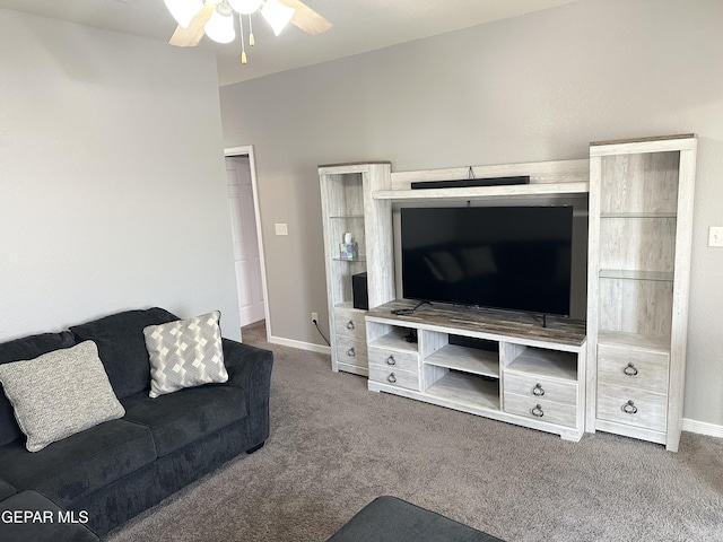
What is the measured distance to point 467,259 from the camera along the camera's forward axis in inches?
140

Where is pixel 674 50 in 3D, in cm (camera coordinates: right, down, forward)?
(173, -122, 288)

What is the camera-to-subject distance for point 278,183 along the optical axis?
486cm

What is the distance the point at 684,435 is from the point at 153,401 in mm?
3096

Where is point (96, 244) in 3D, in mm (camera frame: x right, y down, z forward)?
(-1676, -168, 3299)

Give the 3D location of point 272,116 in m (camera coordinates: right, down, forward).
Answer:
(-0.81, -1.40, 4.74)

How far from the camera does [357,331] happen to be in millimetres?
4199

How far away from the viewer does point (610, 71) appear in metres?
3.08

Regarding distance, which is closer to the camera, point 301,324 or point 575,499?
point 575,499

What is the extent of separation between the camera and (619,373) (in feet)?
9.78

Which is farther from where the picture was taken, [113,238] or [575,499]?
[113,238]

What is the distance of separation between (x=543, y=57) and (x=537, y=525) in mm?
2695

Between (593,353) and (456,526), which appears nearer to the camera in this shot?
(456,526)

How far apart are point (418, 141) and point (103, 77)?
7.12 ft

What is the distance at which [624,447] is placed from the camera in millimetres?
2959

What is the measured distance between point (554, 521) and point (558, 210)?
5.58 feet

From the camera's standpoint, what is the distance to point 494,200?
3602 millimetres

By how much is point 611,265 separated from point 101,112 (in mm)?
3345

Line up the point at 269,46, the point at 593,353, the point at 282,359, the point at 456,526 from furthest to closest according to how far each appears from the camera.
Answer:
the point at 282,359 > the point at 269,46 > the point at 593,353 > the point at 456,526

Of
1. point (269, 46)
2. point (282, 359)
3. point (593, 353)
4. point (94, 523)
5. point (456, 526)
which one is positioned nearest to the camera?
point (456, 526)

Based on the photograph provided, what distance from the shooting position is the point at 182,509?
2.63 meters

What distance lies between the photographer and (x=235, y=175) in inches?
227

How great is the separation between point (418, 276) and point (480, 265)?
514 mm
